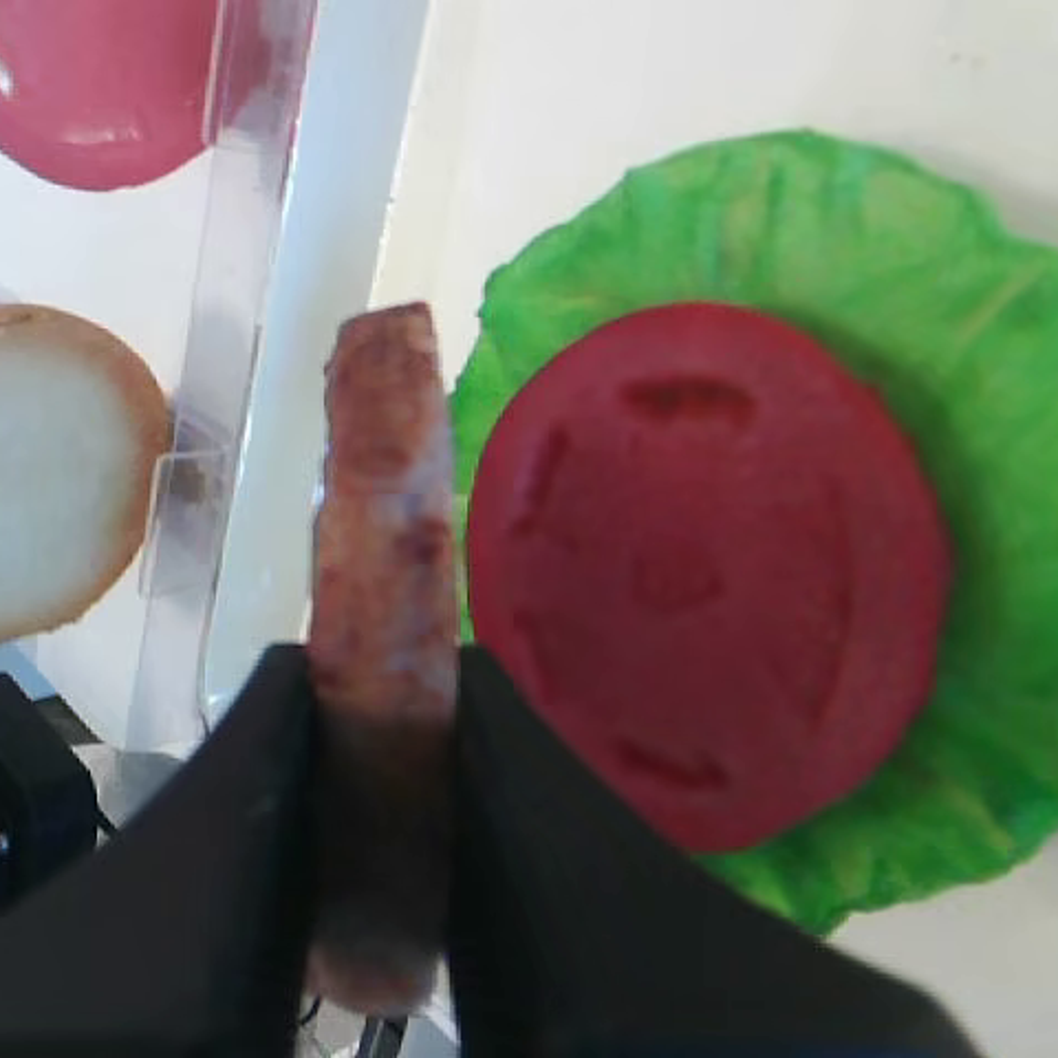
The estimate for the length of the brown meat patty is 3.1 inches.
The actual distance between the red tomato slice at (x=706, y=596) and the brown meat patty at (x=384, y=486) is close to 3.0 inches.
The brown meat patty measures 0.6 inches across.
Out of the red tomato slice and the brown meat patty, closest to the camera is the brown meat patty.
